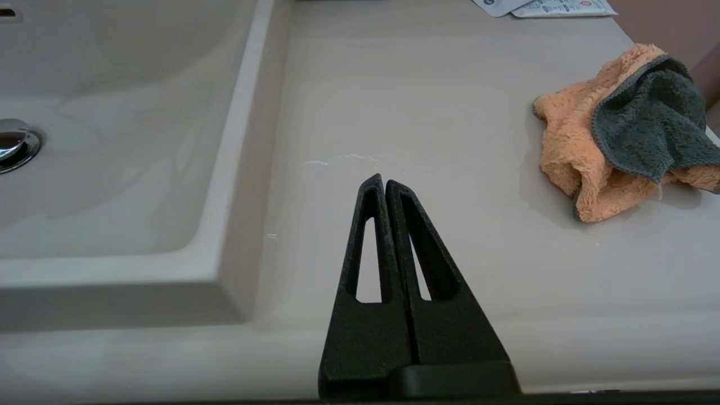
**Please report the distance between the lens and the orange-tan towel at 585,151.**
0.245 m

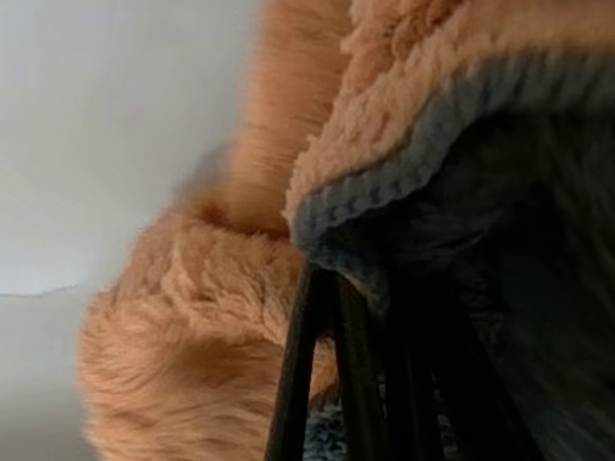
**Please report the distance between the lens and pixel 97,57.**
0.142 m

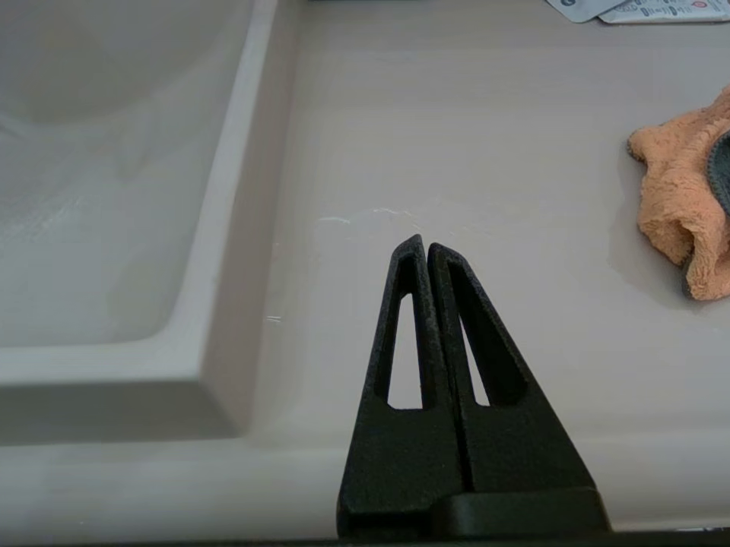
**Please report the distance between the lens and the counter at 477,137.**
0.323 m

